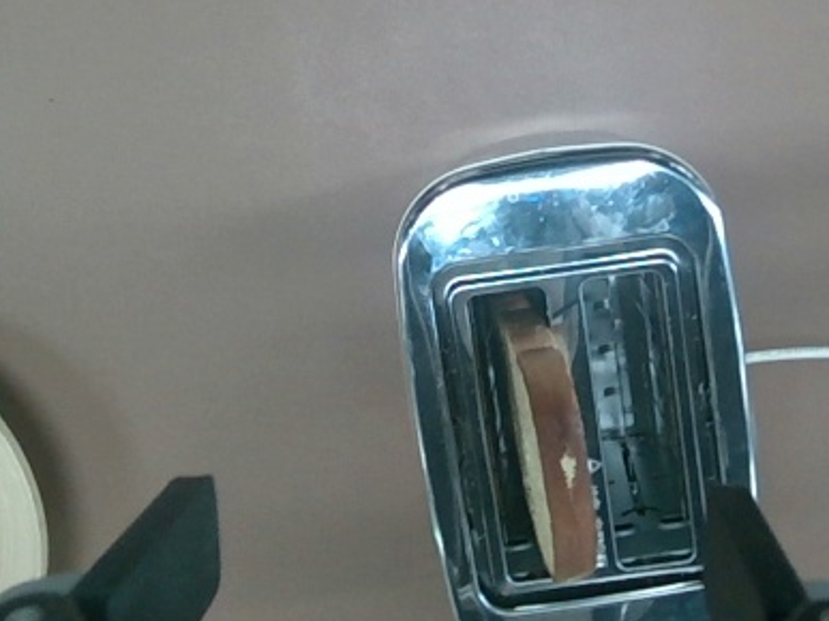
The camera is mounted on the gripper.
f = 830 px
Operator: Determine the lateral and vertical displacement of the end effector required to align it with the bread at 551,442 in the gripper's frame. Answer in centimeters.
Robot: 2.2 centimeters right, 5.3 centimeters down
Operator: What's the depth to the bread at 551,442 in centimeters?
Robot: 32.5 centimeters
